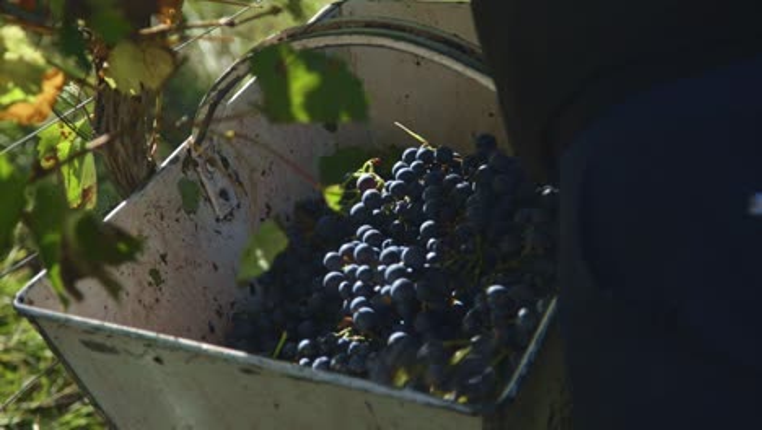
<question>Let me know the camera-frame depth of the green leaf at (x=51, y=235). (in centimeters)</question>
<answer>118 cm</answer>
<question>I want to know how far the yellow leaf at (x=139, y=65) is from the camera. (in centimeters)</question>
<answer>124 cm</answer>
